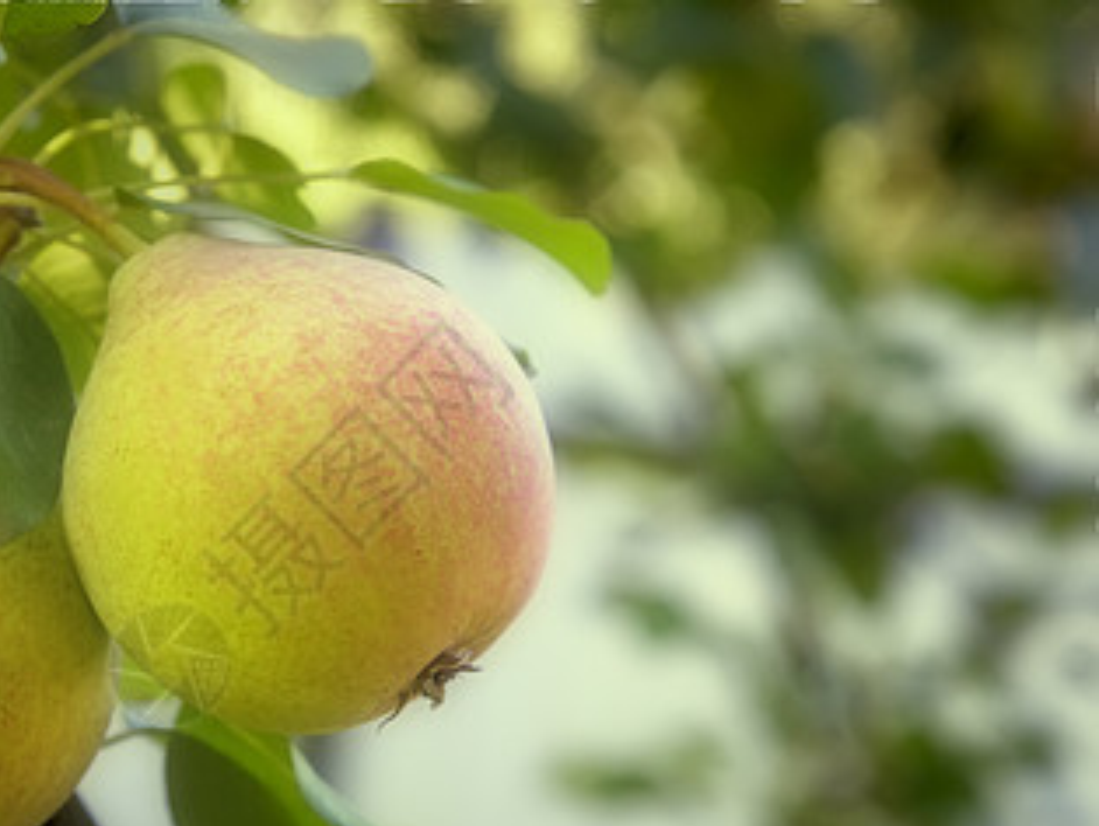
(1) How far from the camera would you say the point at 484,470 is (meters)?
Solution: 0.403
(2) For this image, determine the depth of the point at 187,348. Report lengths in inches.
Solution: 16.1
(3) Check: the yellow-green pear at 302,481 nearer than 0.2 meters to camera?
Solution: No.
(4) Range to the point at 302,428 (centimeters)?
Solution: 39.4
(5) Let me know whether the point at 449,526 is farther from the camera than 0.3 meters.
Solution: Yes.
